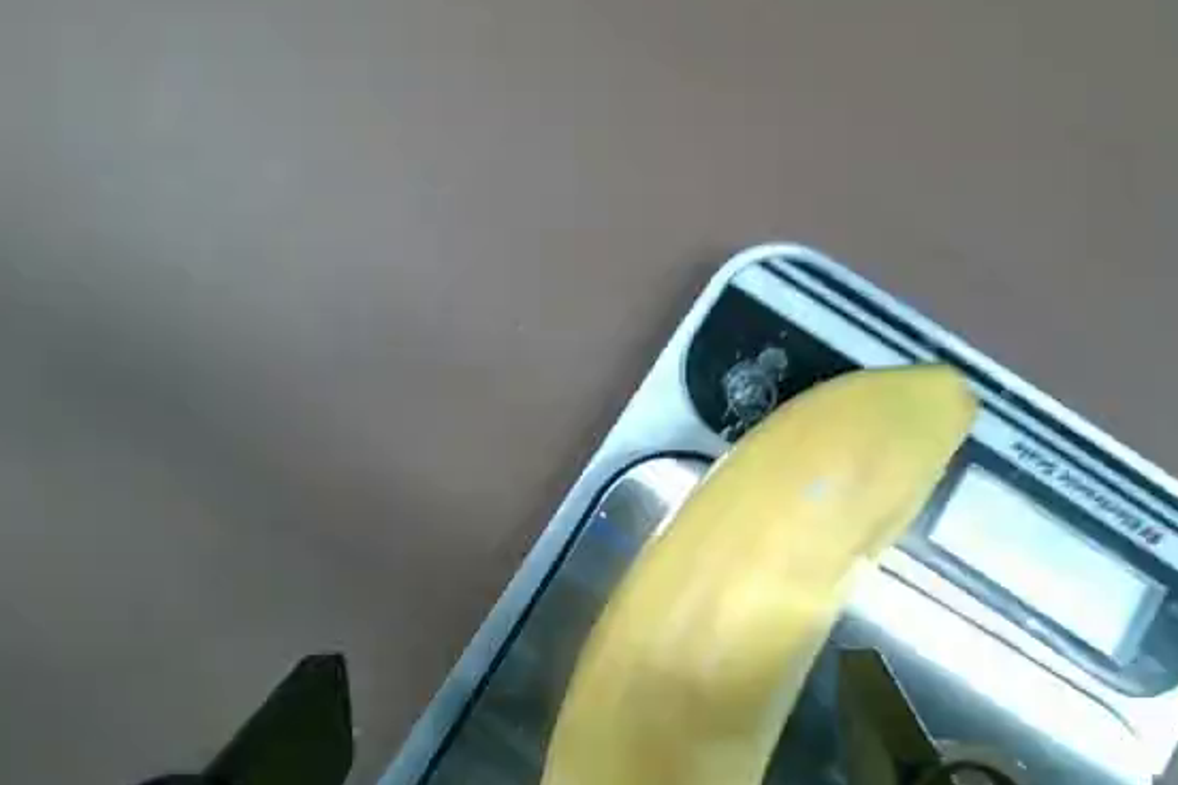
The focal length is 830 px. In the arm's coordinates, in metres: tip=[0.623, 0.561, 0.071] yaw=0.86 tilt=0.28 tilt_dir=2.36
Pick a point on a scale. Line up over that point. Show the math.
Scale: pixel (1029, 568)
Spot straight below the gripper: (599, 657)
Gap right in the picture ≈ 0.097 m
Gap up in the picture ≈ 0.013 m
Picture right, in the arm's axes = (cos(yaw), sin(yaw)) = (cos(0.86), sin(0.86)) = (0.652, 0.758)
Picture up, in the arm's axes = (-sin(yaw), cos(yaw)) = (-0.758, 0.652)
Move = gap right × picture right + gap up × picture up = 0.097 × (0.652, 0.758) + 0.013 × (-0.758, 0.652) = (0.053, 0.082) m
Target = tip + move = (0.623, 0.561) + (0.053, 0.082) = (0.676, 0.643) m
Distance to move = √(0.053² + 0.082²) = 0.098 m
Lined up before the move (within 0.02 m)? 0.098 ≥ 0.02, so no
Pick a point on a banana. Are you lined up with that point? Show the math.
Banana: pixel (737, 643)
Spot straight below the gripper: (599, 657)
Gap right in the picture ≈ 0.025 m
Gap up in the picture ≈ 0.003 m
Picture right, in the arm's axes = (cos(yaw), sin(yaw)) = (cos(0.86), sin(0.86)) = (0.652, 0.758)
Picture up, in the arm's axes = (-sin(yaw), cos(yaw)) = (-0.758, 0.652)
Move = gap right × picture right + gap up × picture up = 0.025 × (0.652, 0.758) + 0.003 × (-0.758, 0.652) = (0.014, 0.021) m
Target = tip + move = (0.623, 0.561) + (0.014, 0.021) = (0.637, 0.582) m
Distance to move = √(0.014² + 0.021²) = 0.025 m
Lined up (within 0.02 m)? 0.025 ≥ 0.02, so no
